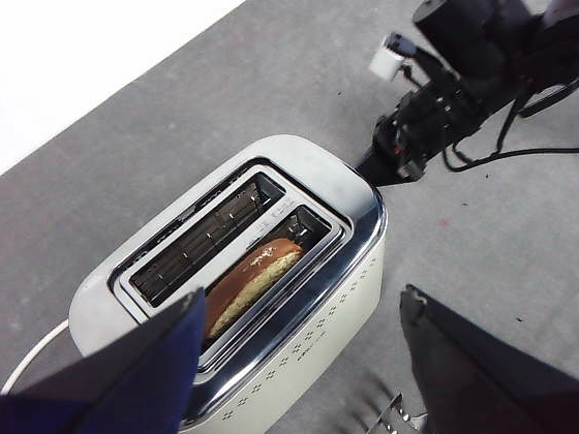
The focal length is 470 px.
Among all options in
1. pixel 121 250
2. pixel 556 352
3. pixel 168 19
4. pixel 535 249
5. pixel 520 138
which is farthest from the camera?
pixel 168 19

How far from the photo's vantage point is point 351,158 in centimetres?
63.0

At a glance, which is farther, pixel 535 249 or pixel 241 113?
pixel 241 113

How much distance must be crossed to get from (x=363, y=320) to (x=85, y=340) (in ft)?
0.857

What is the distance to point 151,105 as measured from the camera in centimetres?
72.8

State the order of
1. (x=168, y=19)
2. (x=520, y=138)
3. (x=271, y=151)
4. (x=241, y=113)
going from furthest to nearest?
(x=168, y=19)
(x=241, y=113)
(x=520, y=138)
(x=271, y=151)

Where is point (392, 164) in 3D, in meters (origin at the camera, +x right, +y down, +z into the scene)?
(0.112, -0.057, 0.508)

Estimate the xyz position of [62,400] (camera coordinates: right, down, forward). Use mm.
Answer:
(-33, 27, 71)

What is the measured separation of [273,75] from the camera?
2.406 feet

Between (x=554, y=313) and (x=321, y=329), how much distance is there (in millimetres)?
274

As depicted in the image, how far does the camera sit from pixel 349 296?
385 millimetres

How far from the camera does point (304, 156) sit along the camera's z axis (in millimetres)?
414

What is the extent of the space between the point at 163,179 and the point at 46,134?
215mm

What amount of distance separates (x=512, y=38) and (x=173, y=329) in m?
0.376

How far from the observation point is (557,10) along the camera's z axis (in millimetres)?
348

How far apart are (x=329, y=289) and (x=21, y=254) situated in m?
0.460

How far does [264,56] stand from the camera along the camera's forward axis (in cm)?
76.0

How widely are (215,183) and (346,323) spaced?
175 mm

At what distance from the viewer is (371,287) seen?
0.435 m

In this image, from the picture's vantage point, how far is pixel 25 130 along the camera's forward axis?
686mm

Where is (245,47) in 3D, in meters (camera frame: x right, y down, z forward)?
(-0.073, -0.283, 0.779)

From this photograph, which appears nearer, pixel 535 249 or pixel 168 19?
pixel 535 249

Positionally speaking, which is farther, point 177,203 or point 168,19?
point 168,19
